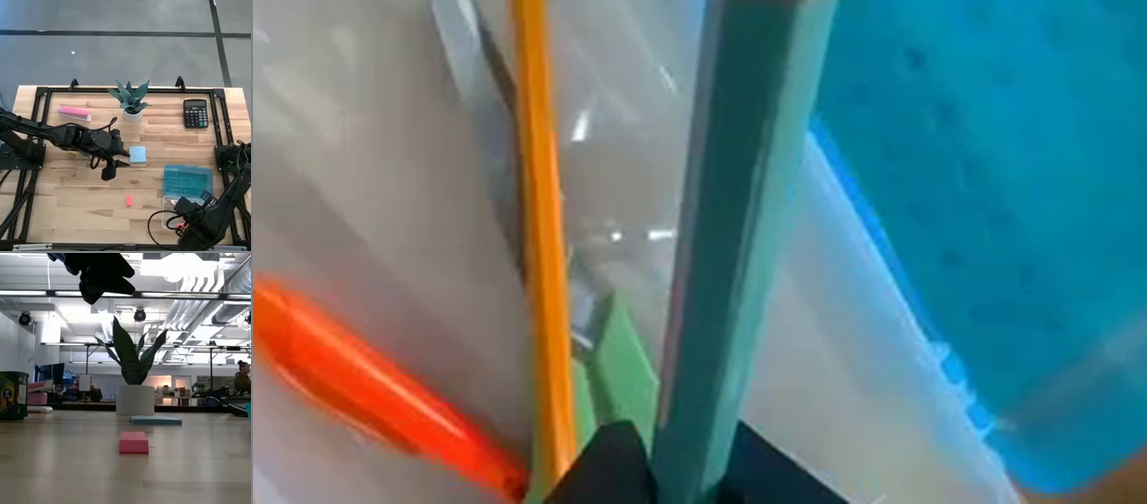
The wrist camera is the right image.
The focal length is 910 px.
nearer the camera? the thin greenish pencil at (734, 161) or the spot at (271, 426)

The thin greenish pencil at (734, 161)

nearer the camera? the orange-red pen at (375, 393) or the spot at (1027, 142)

The orange-red pen at (375, 393)

nearer the camera? the spot at (617, 307) or the spot at (859, 491)

The spot at (617, 307)

